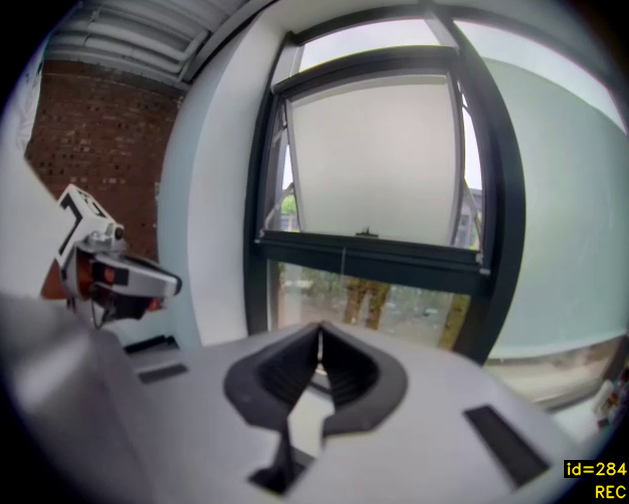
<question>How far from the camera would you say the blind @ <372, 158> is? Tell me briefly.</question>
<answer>Looks like 59 centimetres.</answer>
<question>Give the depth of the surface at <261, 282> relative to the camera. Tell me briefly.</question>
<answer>75 centimetres, roughly.</answer>
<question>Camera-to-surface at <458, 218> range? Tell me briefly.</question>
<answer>Around 47 centimetres.</answer>
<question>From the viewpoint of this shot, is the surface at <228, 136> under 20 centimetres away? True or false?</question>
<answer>false</answer>
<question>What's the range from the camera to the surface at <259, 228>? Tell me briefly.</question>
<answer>Depth: 64 centimetres.</answer>
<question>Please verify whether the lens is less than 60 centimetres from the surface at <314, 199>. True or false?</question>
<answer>false</answer>
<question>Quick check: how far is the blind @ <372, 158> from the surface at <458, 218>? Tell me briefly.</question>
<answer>approx 45 centimetres</answer>
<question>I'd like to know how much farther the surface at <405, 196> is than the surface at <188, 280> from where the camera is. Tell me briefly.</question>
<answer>Around 12 centimetres, I think.</answer>
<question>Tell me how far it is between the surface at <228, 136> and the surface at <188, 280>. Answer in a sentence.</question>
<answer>My estimate is 59 centimetres.</answer>
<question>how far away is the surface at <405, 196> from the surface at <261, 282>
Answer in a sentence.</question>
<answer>I get 80 centimetres.</answer>
